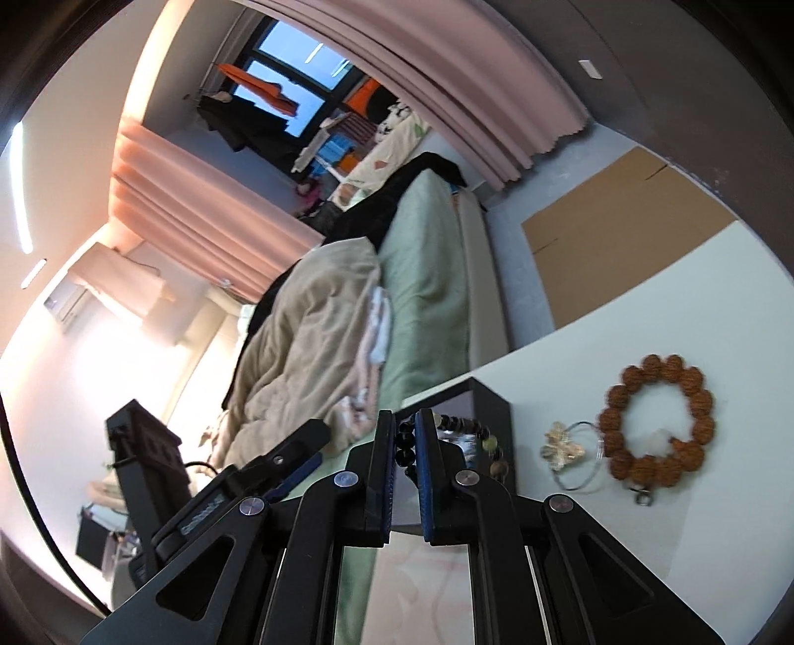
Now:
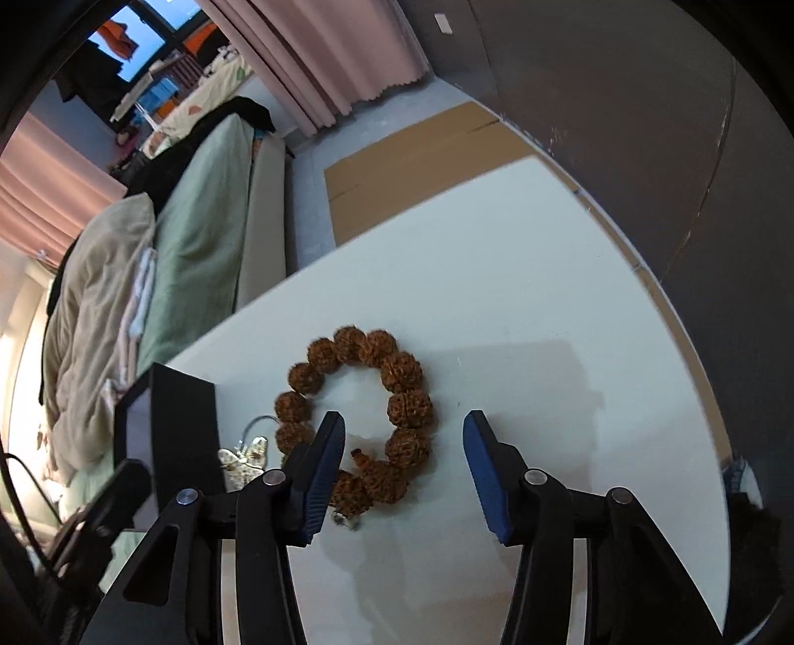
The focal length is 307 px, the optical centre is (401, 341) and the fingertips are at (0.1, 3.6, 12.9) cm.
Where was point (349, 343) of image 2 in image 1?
[657, 366]
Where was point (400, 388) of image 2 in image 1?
[696, 390]
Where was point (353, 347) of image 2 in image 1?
[660, 368]
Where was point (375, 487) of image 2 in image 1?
[691, 456]
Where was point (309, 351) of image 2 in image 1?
[624, 375]
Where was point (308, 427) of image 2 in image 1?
[622, 431]
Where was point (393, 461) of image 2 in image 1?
[697, 439]
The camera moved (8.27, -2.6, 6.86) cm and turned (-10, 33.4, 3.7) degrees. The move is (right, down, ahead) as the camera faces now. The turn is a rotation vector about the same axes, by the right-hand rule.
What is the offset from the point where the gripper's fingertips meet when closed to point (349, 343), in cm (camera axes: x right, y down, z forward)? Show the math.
Same point in image 1: (657, 366)
Lens distortion: too large to triangulate
Depth ≈ 14.3 cm
Right of the camera = (x - centre x) × depth / focal length = (349 - 401) × 14.3 / 307 = -2.4 cm
Down from the camera = (y - centre y) × depth / focal length = (343 - 341) × 14.3 / 307 = 0.1 cm
From the fingertips = (right, down, depth) - fingertips = (-2.4, 0.1, 14.3) - (0.1, 3.6, 12.9) = (-2.5, -3.5, 1.4) cm
Is that point where the fingertips would close? no
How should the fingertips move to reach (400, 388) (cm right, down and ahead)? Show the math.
Same point in image 1: (696, 390)
Lens distortion: too large to triangulate
Depth ≈ 12.6 cm
Right of the camera = (x - centre x) × depth / focal length = (400 - 401) × 12.6 / 307 = 0.0 cm
Down from the camera = (y - centre y) × depth / focal length = (388 - 341) × 12.6 / 307 = 1.9 cm
From the fingertips = (right, down, depth) - fingertips = (0.0, 1.9, 12.6) - (0.1, 3.6, 12.9) = (-0.1, -1.7, -0.3) cm
Is that point where the fingertips would close? maybe
